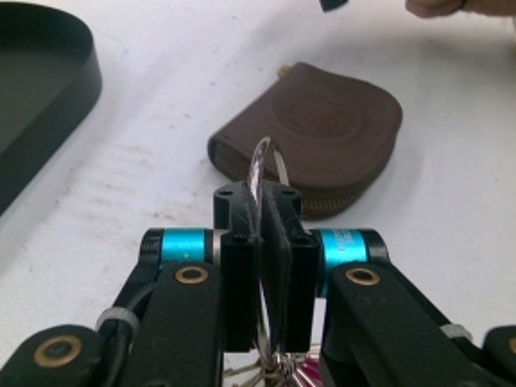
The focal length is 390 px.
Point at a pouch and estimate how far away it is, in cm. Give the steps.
Position in the image: (330, 117)
Endpoints: (252, 105), (379, 172)
Span in the image = sqrt((379 - 252)**2 + (172 - 105)**2) = 144 px
Physical span ~ 8.1 cm
Depth = focal length * physical span / span in the image = 390 * 8.1 / 144 = 21.9 cm
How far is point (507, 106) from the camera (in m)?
0.281
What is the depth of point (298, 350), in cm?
9.0
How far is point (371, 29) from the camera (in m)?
0.347
